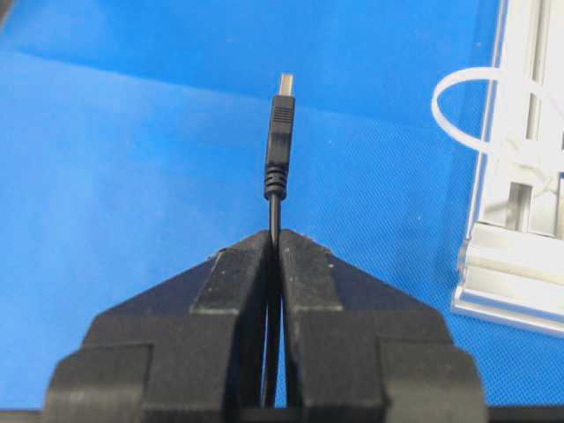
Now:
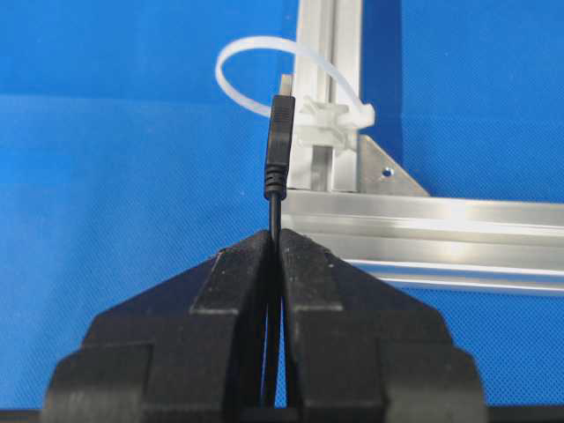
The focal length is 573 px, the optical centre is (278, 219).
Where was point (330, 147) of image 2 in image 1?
[529, 186]
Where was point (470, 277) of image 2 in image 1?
out of view
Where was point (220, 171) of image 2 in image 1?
[398, 192]
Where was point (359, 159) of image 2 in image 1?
[558, 202]
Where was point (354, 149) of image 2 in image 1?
[554, 192]
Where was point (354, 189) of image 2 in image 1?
[551, 233]
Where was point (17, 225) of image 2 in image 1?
[196, 216]
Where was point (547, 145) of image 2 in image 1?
out of view
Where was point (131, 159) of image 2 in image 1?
[309, 167]
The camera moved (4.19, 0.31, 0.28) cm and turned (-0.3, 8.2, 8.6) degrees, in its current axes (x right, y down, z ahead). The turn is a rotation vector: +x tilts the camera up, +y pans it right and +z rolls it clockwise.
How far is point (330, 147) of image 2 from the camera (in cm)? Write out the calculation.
Same point in image 1: (529, 186)
Lens distortion: small
Without the rotation = (529, 186) rotated by (0.3, -8.2, -8.6) degrees = (429, 155)
Disparity in x = 429 - 330 = 99 px
Pixels from centre = 429 - 278 = 151 px
Depth = (focal length * move right - pixels from centre * move ahead) / disparity = (573 * 4.19 - 151 * 0.28) / 99 = (2400.87 - 42.28) / 99 = 2358.59 / 99 = 23.8 cm
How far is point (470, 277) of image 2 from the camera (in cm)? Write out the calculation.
Same point in image 1: out of view, so can't triangulate
Depth ≈ 22.7 cm
